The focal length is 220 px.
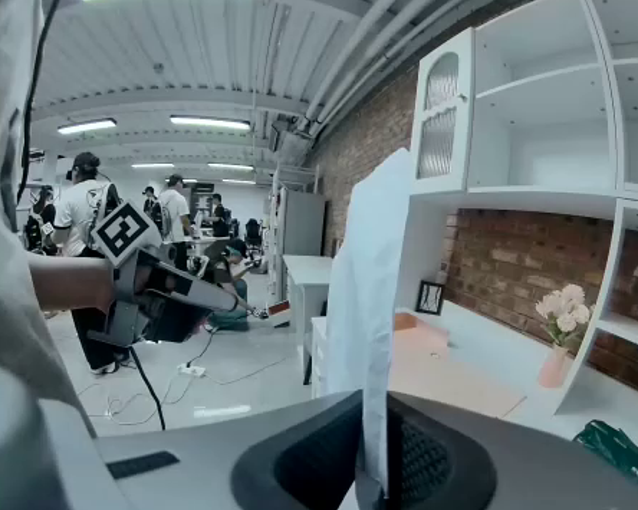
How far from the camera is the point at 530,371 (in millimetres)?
402

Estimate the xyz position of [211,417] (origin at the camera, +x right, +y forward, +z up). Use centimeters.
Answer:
(-69.8, 108.3, -93.2)

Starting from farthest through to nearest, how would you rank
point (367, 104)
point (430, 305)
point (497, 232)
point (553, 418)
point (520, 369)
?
1. point (367, 104)
2. point (430, 305)
3. point (497, 232)
4. point (520, 369)
5. point (553, 418)

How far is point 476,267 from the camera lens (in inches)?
31.15

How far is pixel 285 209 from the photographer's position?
2.883 metres

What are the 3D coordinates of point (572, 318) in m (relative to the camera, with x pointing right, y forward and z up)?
(0.542, 0.258, -0.121)

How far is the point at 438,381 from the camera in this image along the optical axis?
16.83 inches

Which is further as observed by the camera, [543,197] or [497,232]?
[497,232]

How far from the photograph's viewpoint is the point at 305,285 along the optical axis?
4.637 ft

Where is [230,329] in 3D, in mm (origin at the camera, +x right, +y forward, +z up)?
(-973, 2257, -771)

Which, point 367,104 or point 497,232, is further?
point 367,104

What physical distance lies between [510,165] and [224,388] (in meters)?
2.022

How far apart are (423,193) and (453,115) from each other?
29.7 centimetres

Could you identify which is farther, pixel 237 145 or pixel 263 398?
pixel 237 145

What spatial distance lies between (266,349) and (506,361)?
1.877 meters

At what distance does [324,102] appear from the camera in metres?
2.612

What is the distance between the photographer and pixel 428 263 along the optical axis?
914 millimetres

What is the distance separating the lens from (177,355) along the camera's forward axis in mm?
1677

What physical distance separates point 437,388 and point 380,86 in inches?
95.46

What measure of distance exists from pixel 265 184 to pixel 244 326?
364.4 centimetres

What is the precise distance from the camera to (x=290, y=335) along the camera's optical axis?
220.5 cm

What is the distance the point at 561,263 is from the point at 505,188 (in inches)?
14.40

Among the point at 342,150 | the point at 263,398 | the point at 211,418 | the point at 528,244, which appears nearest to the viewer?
the point at 528,244
